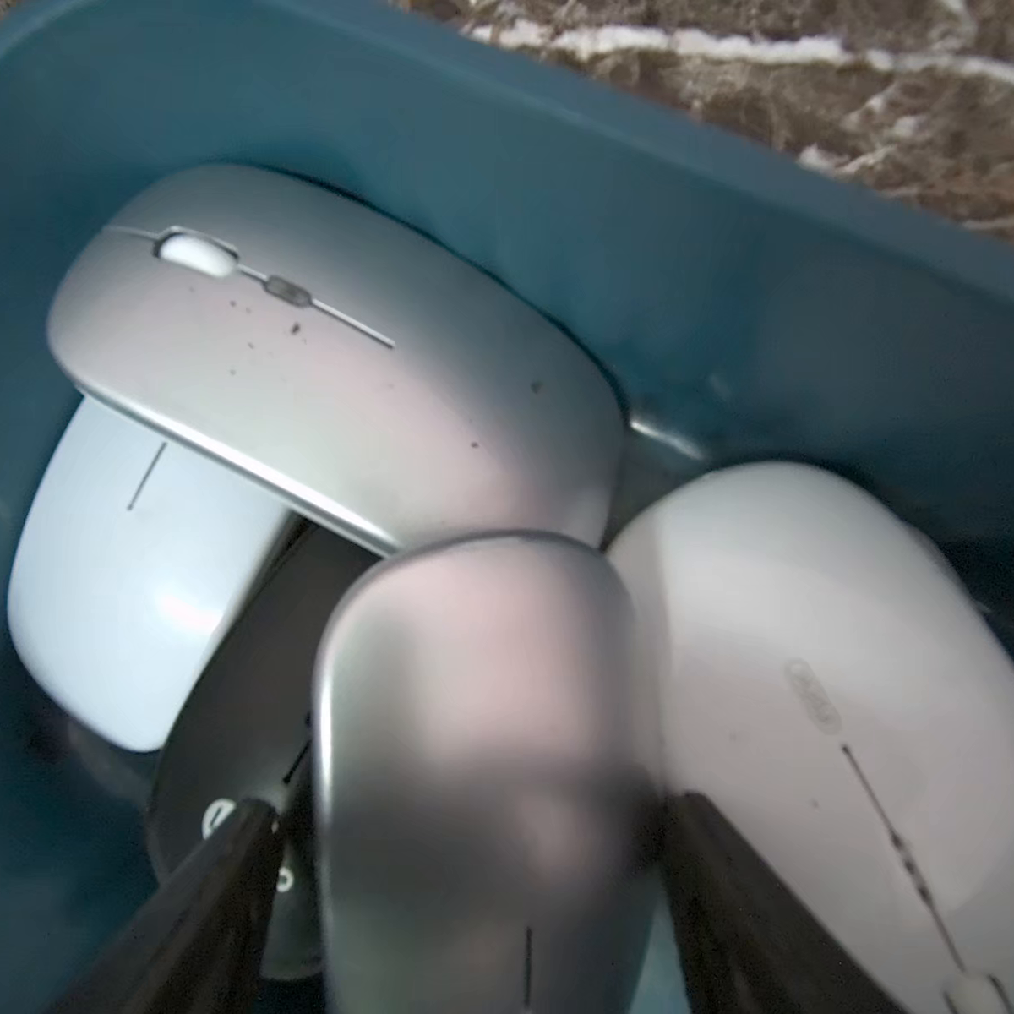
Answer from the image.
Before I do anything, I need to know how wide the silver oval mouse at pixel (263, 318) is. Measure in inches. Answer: 2.1 inches
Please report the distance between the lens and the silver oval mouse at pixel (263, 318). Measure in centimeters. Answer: 9.8 centimeters
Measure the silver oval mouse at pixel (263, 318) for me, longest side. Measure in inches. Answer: 4.2 inches
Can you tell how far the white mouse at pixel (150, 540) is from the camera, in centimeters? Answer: 12.1 centimeters
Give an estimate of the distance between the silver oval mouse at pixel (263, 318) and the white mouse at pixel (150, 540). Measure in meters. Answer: 0.054 meters
